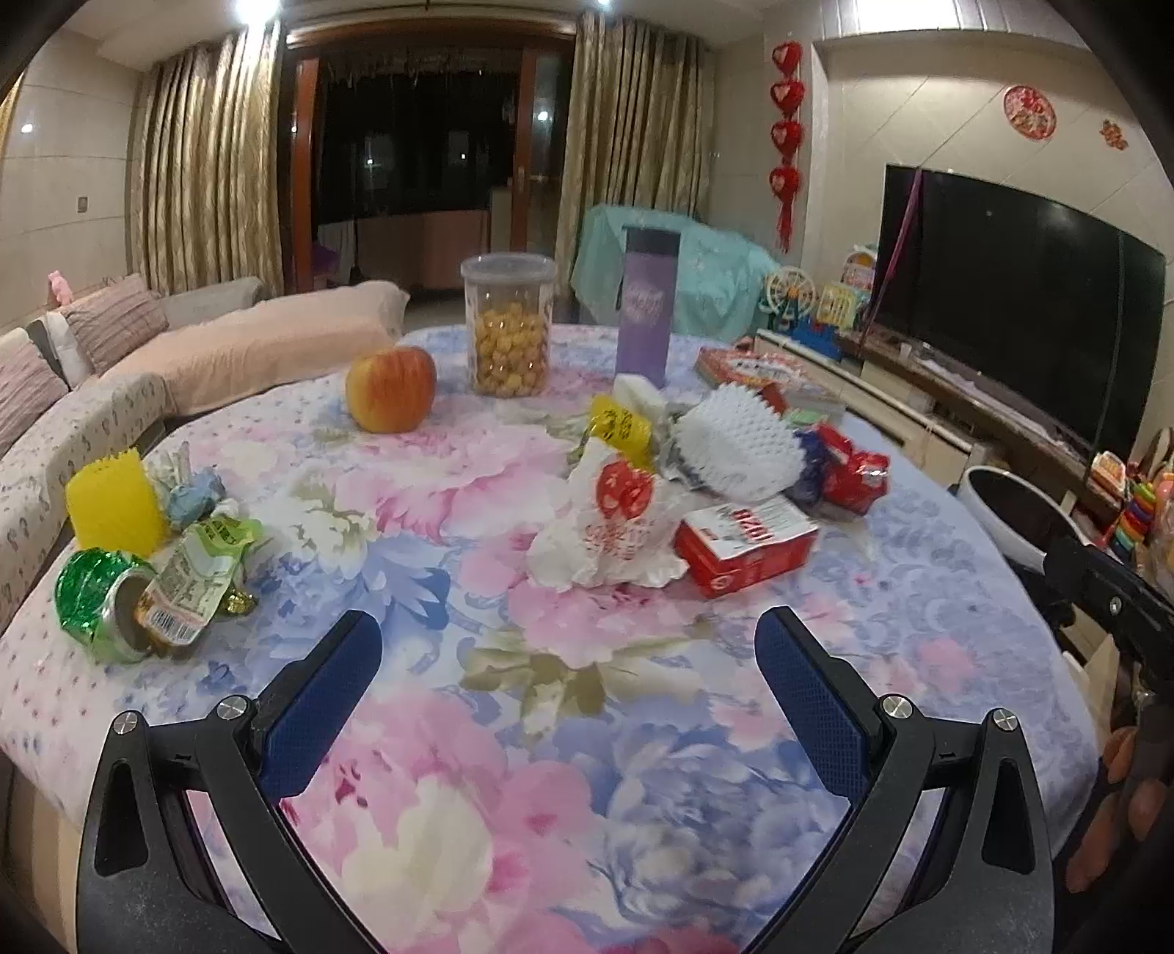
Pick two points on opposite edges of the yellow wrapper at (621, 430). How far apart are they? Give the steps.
Actual size ~ 5.5 cm
Edges: (590, 412), (653, 449)
Apparent size = sqrt((653 - 590)**2 + (449 - 412)**2) = 73 px
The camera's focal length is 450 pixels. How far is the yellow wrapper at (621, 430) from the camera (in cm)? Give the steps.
Depth = focal length * actual size / apparent size = 450 * 5.5 / 73 = 33.9 cm
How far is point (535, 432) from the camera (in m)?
0.416
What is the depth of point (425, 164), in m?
2.743
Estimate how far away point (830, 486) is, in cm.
31.4
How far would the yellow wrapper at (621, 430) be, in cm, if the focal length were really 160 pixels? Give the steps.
Depth = focal length * actual size / apparent size = 160 * 5.5 / 73 = 12.1 cm
